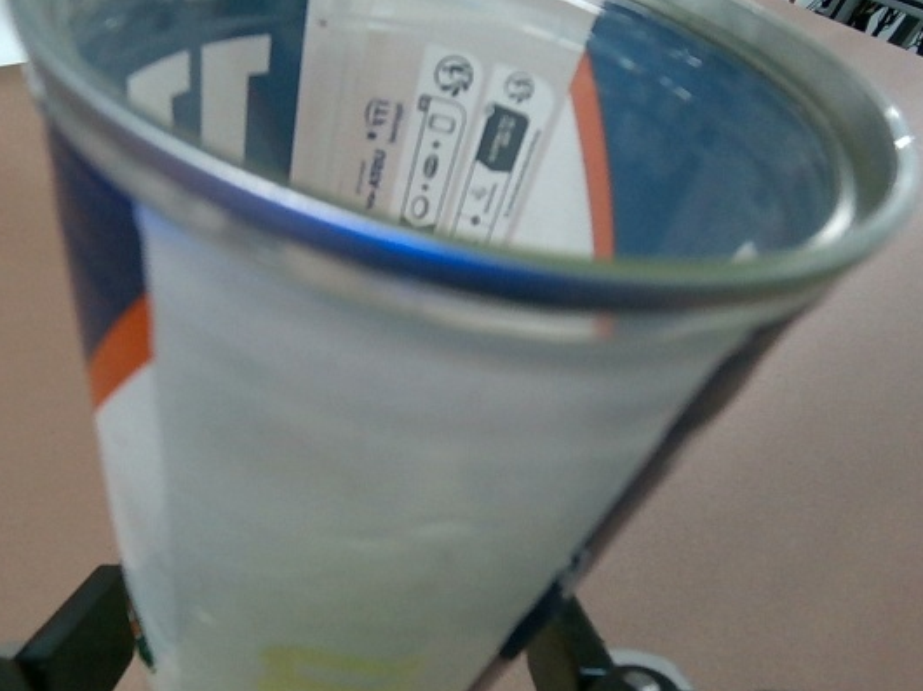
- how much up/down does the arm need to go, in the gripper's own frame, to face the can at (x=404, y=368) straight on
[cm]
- 6.9 centimetres up relative to the gripper axis.
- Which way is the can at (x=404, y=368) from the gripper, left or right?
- My answer: right.
